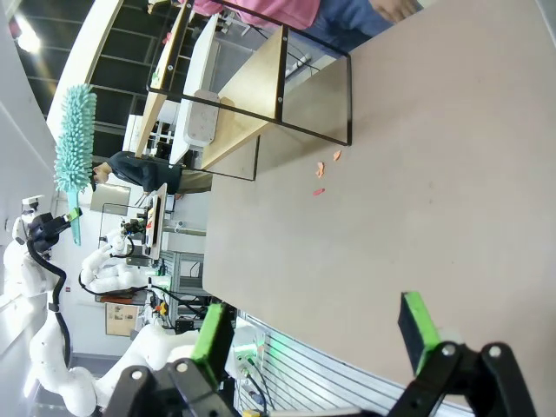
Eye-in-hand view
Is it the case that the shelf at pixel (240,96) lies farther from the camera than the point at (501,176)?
yes
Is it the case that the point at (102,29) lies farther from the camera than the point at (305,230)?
yes
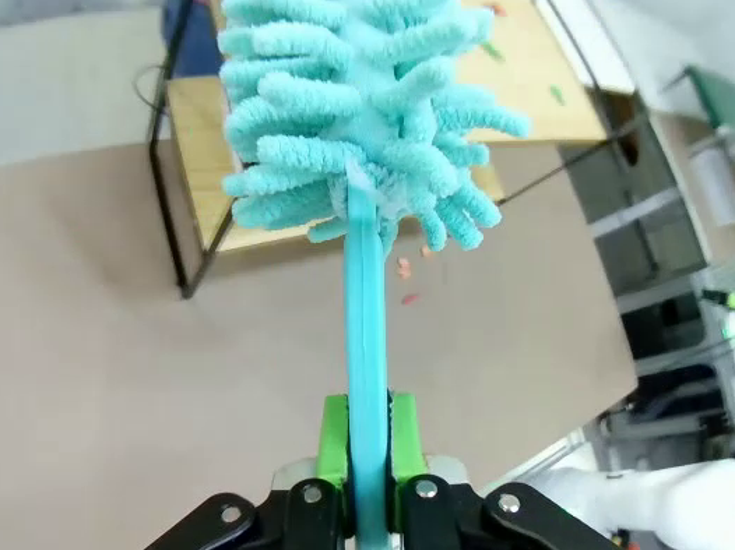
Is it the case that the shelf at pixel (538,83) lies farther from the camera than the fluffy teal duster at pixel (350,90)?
yes
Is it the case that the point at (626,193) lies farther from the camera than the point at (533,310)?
yes
